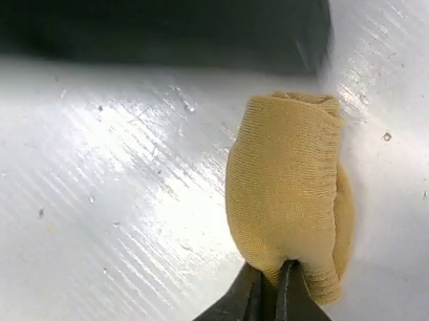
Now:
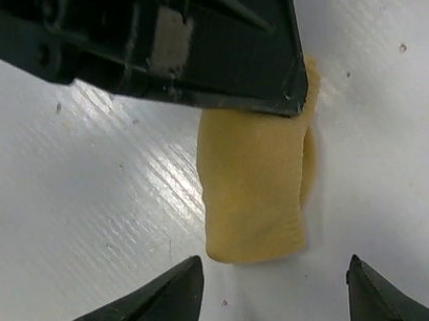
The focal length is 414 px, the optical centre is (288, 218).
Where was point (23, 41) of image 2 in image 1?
moved
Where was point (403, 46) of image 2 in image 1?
[387, 135]
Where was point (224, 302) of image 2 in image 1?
out of view
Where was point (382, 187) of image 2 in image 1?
[374, 283]
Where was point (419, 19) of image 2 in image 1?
[402, 105]
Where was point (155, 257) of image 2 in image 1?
out of view
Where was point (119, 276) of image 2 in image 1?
out of view
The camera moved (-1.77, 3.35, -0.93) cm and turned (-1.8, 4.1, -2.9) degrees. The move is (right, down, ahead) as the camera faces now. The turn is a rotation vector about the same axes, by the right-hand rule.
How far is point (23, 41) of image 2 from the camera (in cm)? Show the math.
In image 1: it moved, so can't triangulate
Depth ~ 7.3 cm
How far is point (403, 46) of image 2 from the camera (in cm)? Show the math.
In image 1: (387, 135)
Lens distortion: small
Without the rotation = (387, 135) rotated by (1.8, -4.1, 2.9) degrees = (361, 127)
Shift in y = 127 - 46 = 81 px
Pixels from centre = 127 - 218 = -91 px
Depth = (focal length * move down - pixels from centre * move ahead) / shift = (414 * 3.35 - (-91) * (-0.93)) / 81 = (1386.9 - 84.63) / 81 = 1302.27 / 81 = 16.1 cm
